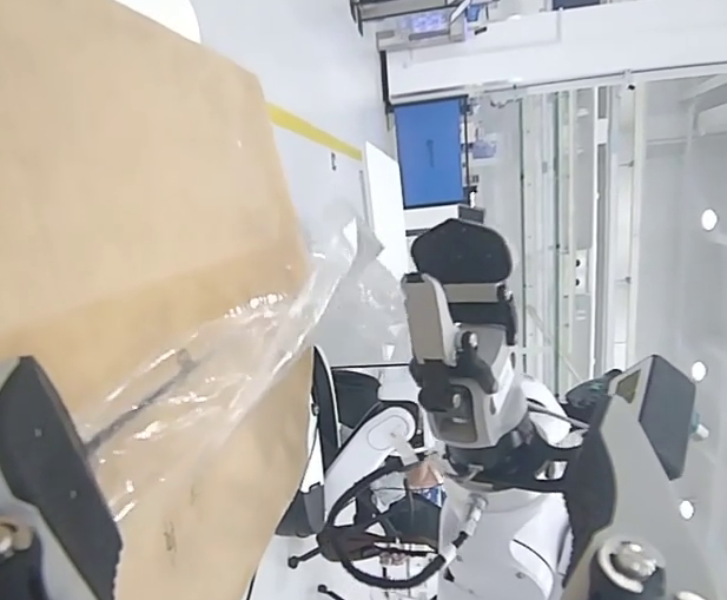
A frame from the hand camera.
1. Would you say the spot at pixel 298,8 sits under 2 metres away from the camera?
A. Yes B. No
B. No
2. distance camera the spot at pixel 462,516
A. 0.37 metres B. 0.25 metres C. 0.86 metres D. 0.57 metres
A. 0.37 metres
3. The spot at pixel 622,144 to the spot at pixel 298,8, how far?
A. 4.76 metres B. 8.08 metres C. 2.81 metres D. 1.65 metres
A. 4.76 metres
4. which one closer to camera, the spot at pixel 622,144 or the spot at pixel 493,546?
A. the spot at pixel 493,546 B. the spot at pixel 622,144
A. the spot at pixel 493,546
